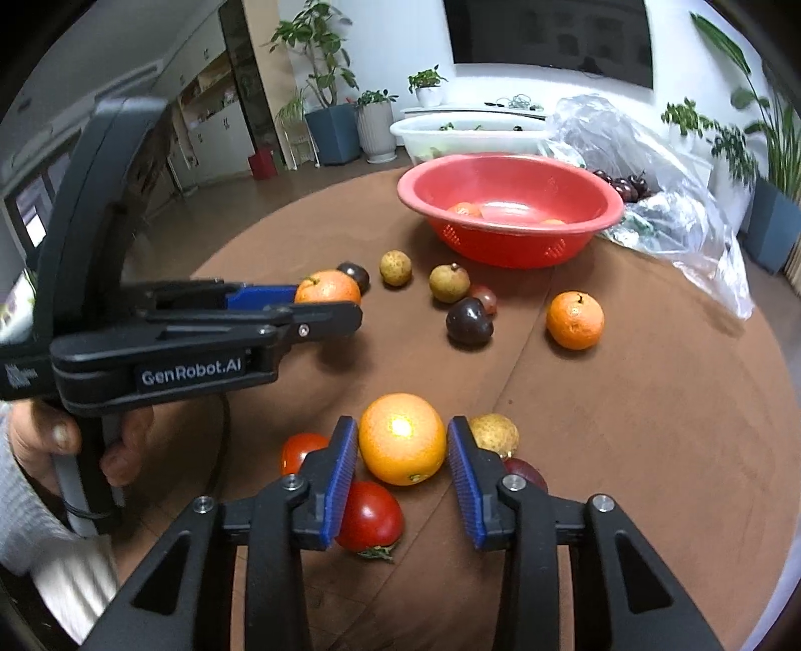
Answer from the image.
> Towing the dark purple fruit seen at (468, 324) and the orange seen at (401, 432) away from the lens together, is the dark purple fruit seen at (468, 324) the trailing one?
no
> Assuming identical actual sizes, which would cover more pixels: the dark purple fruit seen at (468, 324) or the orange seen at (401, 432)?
the orange
